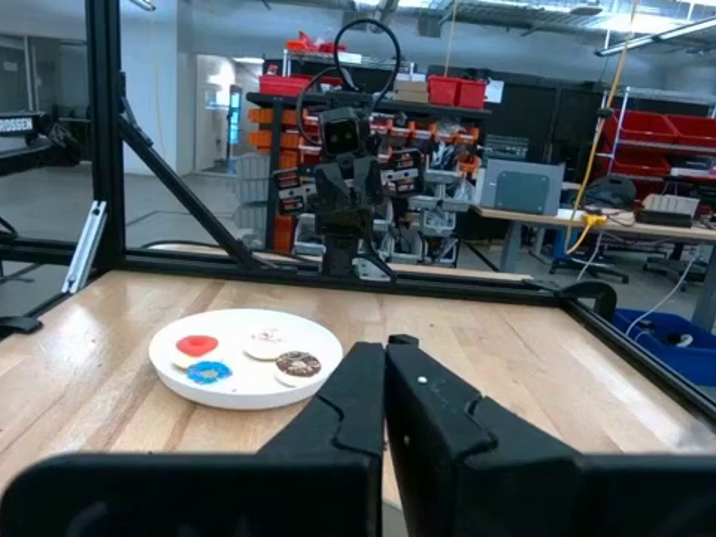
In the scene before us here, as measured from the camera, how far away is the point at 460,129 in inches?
88.85

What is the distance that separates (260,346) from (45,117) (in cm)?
59.4

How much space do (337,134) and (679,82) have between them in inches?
208.10

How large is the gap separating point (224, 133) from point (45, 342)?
14.959 ft

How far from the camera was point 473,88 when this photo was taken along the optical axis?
2280mm

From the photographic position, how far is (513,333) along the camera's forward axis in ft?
2.157

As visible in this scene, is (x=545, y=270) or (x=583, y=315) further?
(x=545, y=270)

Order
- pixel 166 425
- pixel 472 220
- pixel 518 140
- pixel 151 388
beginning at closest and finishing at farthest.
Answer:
1. pixel 166 425
2. pixel 151 388
3. pixel 472 220
4. pixel 518 140

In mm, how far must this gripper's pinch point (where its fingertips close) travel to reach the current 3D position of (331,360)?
389

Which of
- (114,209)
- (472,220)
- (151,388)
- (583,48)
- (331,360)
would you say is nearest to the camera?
(151,388)

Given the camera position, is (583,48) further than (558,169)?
Yes

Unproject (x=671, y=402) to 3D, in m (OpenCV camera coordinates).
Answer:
(0.331, 0.141, 0.521)

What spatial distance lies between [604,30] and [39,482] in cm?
542.7

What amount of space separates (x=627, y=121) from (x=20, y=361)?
407.6cm

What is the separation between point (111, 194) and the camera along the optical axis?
2.295 ft

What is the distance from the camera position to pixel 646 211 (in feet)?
7.806

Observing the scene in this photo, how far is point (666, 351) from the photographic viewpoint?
7.312 feet

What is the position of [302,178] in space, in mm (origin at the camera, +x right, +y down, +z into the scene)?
(-72, -114, 607)

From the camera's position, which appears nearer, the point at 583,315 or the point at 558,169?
the point at 583,315

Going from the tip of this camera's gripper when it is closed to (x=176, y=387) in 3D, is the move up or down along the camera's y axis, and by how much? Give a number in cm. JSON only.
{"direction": "down", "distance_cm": 8.6}

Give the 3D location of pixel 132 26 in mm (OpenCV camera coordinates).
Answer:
(-2146, -2299, 4444)

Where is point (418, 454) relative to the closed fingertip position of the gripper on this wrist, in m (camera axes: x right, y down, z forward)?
(0.004, 0.010, -0.034)

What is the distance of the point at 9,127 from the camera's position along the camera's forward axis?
0.712 m

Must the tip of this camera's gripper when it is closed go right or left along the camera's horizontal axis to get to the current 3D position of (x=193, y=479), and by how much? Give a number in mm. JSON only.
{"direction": "left", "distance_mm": 17}

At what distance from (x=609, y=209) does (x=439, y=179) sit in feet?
3.269

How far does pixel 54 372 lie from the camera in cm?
44.7

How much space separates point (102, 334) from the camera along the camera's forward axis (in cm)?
53.1
